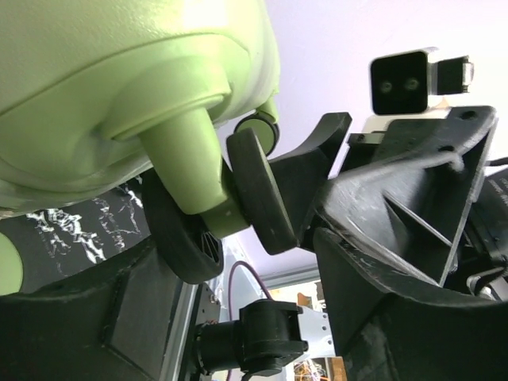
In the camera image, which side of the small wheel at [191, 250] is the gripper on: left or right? right
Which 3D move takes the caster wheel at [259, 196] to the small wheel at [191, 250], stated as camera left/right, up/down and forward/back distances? 2.3 centimeters to the left; 1.9 centimeters down; 0.1 centimeters forward
